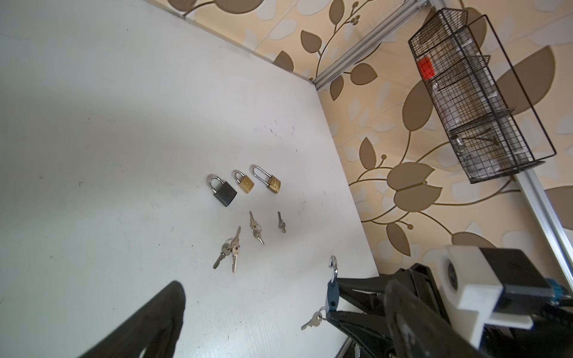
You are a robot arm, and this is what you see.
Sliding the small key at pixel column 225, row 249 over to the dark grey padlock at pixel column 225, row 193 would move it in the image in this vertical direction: up.
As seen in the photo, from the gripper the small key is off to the left.
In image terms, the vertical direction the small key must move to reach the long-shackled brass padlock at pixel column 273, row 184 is up.
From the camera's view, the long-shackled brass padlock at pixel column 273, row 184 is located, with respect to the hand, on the left.
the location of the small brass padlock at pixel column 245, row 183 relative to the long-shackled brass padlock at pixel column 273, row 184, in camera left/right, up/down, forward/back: 49 millimetres to the left, 3 millimetres up and 49 millimetres back
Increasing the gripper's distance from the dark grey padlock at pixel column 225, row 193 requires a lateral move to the right.
